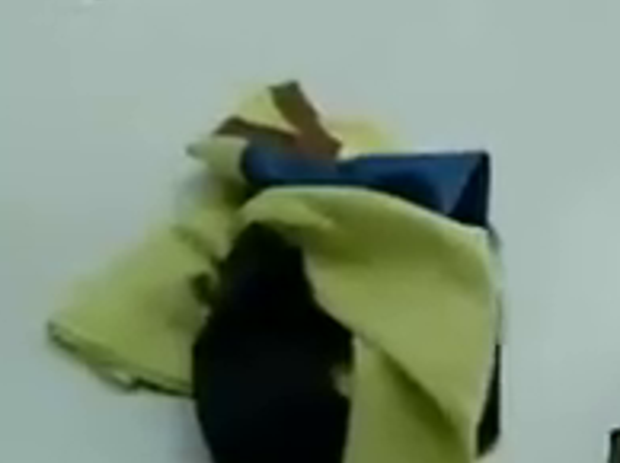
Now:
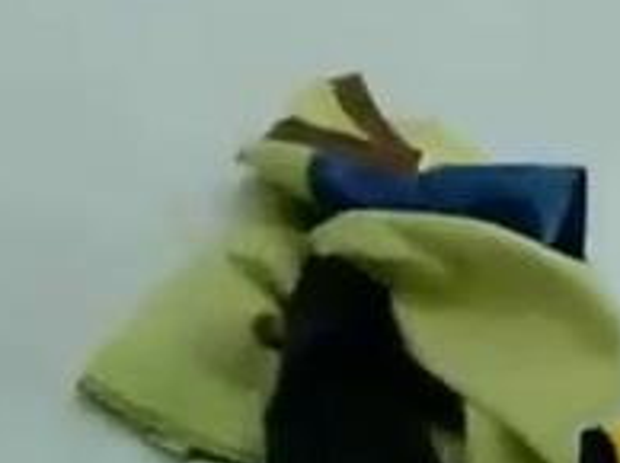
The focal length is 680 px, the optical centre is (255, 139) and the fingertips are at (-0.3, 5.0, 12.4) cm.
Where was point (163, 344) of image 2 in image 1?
[117, 297]
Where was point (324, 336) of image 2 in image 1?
[246, 289]
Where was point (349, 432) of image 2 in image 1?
[265, 367]
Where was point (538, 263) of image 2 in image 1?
[429, 227]
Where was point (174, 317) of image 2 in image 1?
[126, 276]
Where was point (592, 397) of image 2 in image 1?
[469, 336]
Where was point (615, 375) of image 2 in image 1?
[489, 319]
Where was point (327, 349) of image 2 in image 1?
[250, 300]
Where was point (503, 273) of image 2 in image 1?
[399, 235]
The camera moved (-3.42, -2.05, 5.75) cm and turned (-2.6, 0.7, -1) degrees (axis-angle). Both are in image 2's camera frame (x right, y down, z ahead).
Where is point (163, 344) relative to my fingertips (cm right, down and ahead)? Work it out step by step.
In image 1: (117, 297)
Lens distortion: small
Corrected for the turn = (117, 297) rotated by (2.6, -0.7, 1) degrees = (107, 263)
Shift in y = 263 - 344 = -81 px
Pixels from centre = 263 - 139 = 124 px
Depth = (focal length · move down - pixels from centre · move ahead) / shift = (680 · (-2.05) - 124 · 5.75) / (-81) = (-1394 - 713) / (-81) = -2107 / (-81) = 26.0 cm
Right of the camera ≈ -3.6 cm
Down from the camera ≈ 8.1 cm
From the fingertips = (right, down, depth) - fingertips = (-3.6, 8.1, 26.0) - (-0.3, 5.0, 12.4) = (-3.3, 3.1, 13.6) cm
Is that point where the fingertips would close? no
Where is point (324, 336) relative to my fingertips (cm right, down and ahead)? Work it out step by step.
In image 1: (246, 289)
Lens distortion: small
Corrected for the turn = (246, 289) rotated by (2.6, -0.7, 1) degrees = (235, 257)
Shift in x = 235 - 324 = -89 px
Pixels from centre = 235 - 255 = -20 px
Depth = (focal length · move right - pixels from centre · move ahead) / shift = (680 · (-3.42) - (-20) · 5.75) / (-89) = (-2325.6 - (-115)) / (-89) = -2210.6 / (-89) = 24.8 cm
Right of the camera ≈ 2.6 cm
Down from the camera ≈ 7.5 cm
From the fingertips = (right, down, depth) - fingertips = (2.6, 7.5, 24.8) - (-0.3, 5.0, 12.4) = (2.9, 2.5, 12.4) cm
Is that point where the fingertips would close? no
